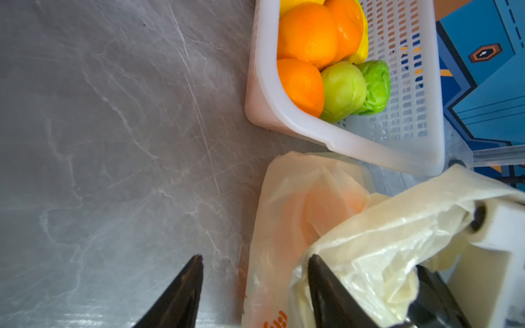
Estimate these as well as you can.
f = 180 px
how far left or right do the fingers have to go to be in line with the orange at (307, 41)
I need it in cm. Right by 5.1 cm
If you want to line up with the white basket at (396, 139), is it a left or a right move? Right
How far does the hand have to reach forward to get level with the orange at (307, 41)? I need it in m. About 0.155 m
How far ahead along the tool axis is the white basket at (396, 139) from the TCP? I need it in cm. About 17.7 cm
